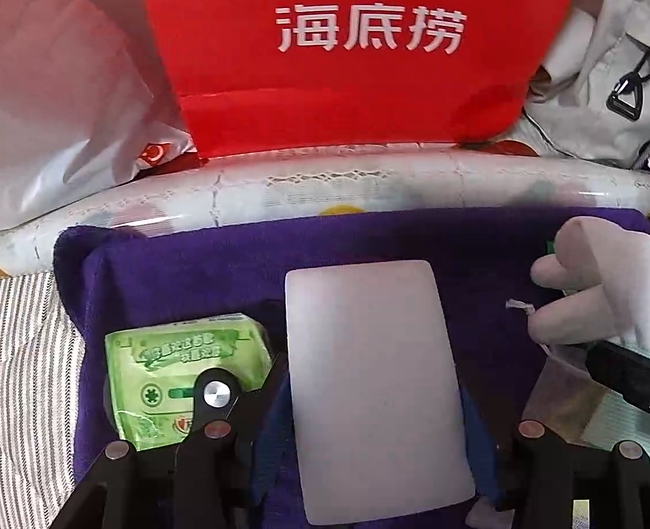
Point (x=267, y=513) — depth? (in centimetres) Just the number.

12.7

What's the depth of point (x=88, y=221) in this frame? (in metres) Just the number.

0.159

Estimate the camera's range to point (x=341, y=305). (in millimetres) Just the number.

106

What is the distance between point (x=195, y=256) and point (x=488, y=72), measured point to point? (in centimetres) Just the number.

18.9

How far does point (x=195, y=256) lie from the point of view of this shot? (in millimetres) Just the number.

154

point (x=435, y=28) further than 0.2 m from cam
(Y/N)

N.

